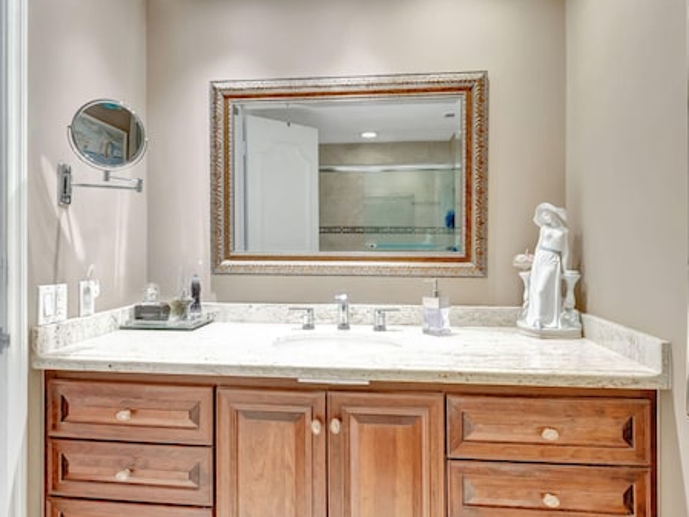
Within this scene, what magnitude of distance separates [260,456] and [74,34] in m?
1.52

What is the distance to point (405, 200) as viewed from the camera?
82.2 inches

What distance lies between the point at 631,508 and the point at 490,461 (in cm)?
37

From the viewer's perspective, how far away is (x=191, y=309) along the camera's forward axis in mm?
2059

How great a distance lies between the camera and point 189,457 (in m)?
1.42

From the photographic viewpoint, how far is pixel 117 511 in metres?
1.43

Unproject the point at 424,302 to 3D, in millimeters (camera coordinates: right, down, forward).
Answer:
(312, 177, 1948)

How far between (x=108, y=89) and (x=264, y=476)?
60.3 inches

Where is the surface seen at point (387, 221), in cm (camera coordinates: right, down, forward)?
(18, -15, 210)

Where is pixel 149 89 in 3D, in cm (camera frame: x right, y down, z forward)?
(-86, -74, 222)

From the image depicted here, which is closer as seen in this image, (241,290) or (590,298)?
(590,298)

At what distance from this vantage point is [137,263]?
2.11 meters

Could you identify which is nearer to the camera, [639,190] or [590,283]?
[639,190]

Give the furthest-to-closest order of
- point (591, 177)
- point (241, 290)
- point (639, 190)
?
1. point (241, 290)
2. point (591, 177)
3. point (639, 190)

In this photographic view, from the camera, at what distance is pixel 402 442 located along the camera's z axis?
1.35 m

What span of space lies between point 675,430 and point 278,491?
105 centimetres

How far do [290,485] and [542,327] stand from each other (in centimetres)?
102

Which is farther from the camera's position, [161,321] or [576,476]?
[161,321]

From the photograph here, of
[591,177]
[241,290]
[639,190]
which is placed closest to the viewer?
[639,190]

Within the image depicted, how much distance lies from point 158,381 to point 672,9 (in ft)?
5.44

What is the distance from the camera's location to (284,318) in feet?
6.97

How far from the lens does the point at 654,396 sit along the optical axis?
1279mm

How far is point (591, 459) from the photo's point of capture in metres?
1.29
